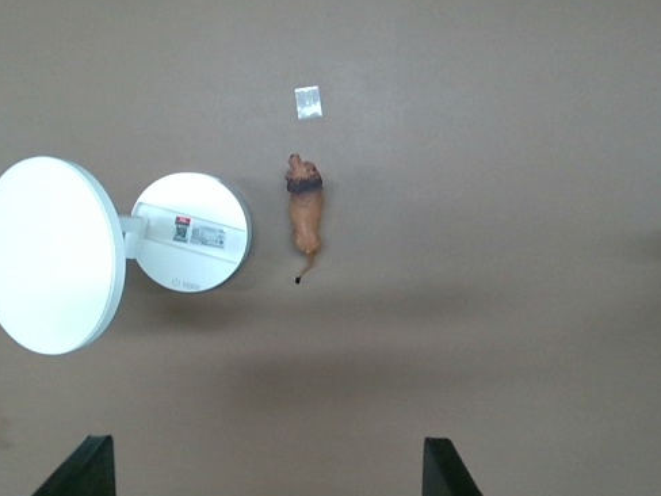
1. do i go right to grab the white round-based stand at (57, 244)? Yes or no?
no
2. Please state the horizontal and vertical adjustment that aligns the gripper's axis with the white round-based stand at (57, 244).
It's 5.2 inches left and 2.1 inches up.
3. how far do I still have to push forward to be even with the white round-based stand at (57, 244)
5.6 inches in the pointing direction.
